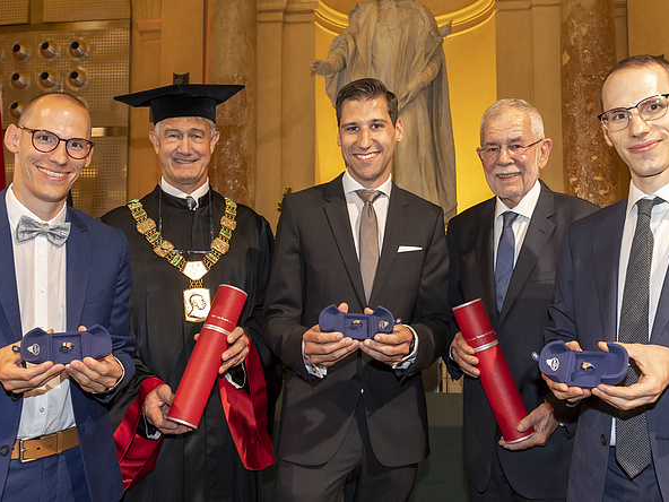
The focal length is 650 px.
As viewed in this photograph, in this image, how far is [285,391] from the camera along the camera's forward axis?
8.02ft

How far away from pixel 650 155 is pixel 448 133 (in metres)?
4.38

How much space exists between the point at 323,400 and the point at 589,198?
5.23 metres

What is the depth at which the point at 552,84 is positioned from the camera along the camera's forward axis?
27.3ft

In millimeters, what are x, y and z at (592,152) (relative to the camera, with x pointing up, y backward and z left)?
(1017, -6651, -2657)

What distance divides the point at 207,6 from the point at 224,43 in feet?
5.06

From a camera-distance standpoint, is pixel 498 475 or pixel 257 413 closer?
pixel 498 475

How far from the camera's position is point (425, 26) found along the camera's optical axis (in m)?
6.23

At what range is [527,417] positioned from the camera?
2.20 metres

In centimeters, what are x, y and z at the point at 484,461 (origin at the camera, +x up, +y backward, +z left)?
(-76, -235, -54)

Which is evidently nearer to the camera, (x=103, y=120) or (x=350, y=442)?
(x=350, y=442)

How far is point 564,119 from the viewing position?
7.10 metres

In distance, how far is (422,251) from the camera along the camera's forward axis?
2.45m

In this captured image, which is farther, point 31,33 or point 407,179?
point 31,33

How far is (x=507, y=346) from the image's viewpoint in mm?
2432

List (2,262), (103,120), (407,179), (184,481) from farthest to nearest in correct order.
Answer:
(103,120), (407,179), (184,481), (2,262)

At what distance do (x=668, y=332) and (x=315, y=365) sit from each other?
3.52 feet

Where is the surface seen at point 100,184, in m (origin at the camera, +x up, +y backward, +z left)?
(0.94, -9.41, 3.35)

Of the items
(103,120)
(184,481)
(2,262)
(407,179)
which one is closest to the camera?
(2,262)

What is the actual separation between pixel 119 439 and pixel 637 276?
1.94 metres

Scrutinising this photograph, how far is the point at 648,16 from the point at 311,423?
316 inches

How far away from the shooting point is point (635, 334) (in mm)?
1708

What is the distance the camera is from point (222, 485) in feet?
8.84
